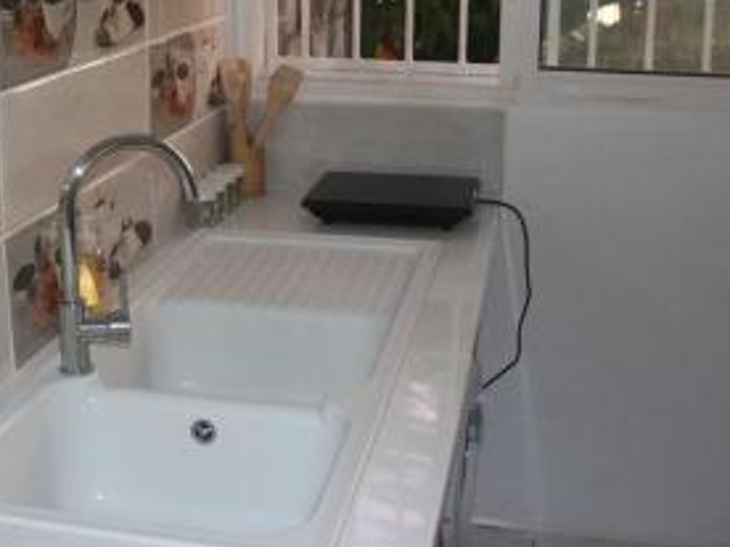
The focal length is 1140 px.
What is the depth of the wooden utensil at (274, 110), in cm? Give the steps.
Opposite edges: (292, 65), (257, 146)
Real size ≈ 19.1 cm
Apparent size = √((292 - 257)² + (146 - 65)²) = 88 px
Depth = focal length × real size / apparent size = 1140 × 19.1 / 88 = 247.4 cm
